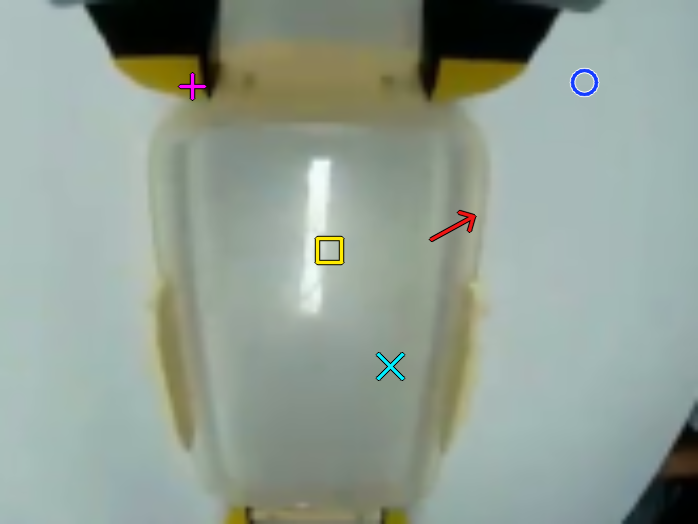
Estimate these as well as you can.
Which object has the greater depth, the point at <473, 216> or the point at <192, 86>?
The point at <473, 216>
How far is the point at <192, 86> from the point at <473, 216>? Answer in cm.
9.6 cm
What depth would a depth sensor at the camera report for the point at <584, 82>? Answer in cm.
12.8 cm
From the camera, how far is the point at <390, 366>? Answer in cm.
14.2 cm
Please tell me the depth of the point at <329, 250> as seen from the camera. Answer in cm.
12.9 cm
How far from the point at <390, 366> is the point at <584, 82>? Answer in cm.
13.0 cm
